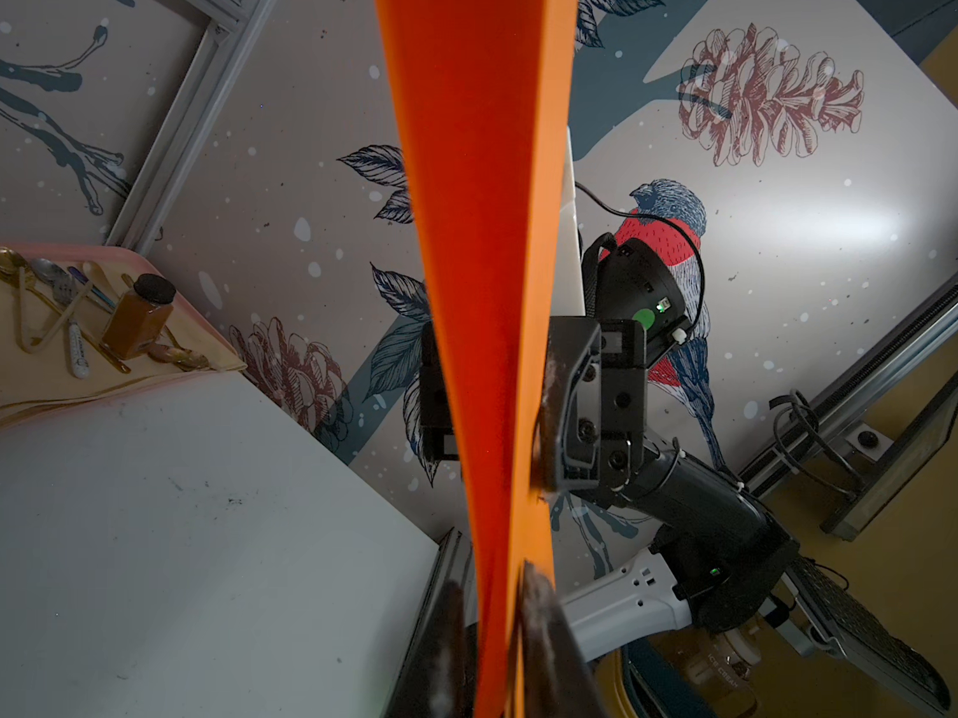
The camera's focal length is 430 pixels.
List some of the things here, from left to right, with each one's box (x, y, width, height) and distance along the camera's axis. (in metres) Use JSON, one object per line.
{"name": "metal spoon", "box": [29, 258, 61, 121], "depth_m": 0.582}
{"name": "brown glass jar", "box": [101, 273, 75, 87], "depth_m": 0.553}

